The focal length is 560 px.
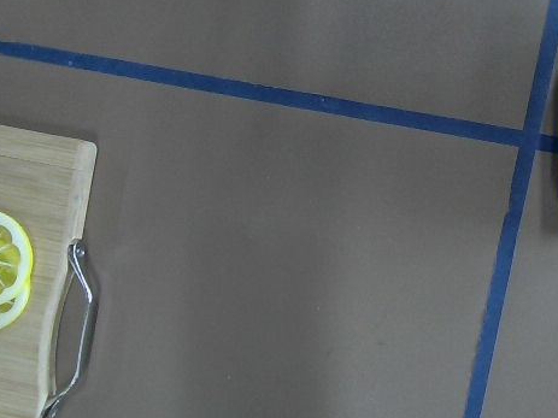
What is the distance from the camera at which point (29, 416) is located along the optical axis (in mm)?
351

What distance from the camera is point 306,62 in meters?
0.336

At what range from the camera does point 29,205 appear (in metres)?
0.346

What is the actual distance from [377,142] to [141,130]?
0.477ft

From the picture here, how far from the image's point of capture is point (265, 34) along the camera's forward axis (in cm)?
34.0

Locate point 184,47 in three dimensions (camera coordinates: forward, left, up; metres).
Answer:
(0.347, 0.057, 0.099)

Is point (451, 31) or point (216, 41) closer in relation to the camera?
point (451, 31)

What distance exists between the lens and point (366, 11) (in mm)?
330

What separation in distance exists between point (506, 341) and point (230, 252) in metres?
0.175

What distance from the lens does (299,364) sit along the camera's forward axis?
34.1 cm

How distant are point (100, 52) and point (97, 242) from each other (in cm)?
11.8

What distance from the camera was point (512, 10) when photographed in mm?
318

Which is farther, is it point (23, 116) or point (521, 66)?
point (23, 116)

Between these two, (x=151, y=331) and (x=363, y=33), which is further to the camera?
(x=151, y=331)

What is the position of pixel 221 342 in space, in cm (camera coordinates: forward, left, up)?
(34.8, 3.6, -8.3)

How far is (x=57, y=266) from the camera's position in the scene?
34.6 cm

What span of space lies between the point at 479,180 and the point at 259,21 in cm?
16.3

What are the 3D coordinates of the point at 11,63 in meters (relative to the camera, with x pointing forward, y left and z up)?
(0.363, 0.167, 0.091)

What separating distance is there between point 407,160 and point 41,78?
9.15 inches

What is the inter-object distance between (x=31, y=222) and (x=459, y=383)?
0.901 ft

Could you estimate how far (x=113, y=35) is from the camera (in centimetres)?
35.3
